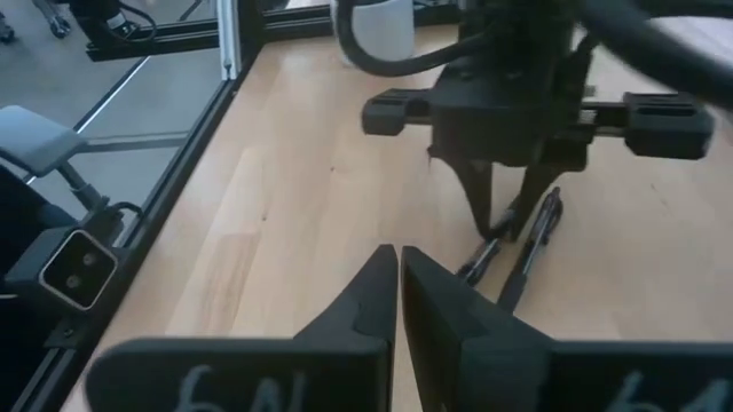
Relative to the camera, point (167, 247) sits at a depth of 30.3 cm.
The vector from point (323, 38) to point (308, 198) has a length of 33.1 cm.
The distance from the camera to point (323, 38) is 54.5 cm.
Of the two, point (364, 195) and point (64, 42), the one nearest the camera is point (364, 195).
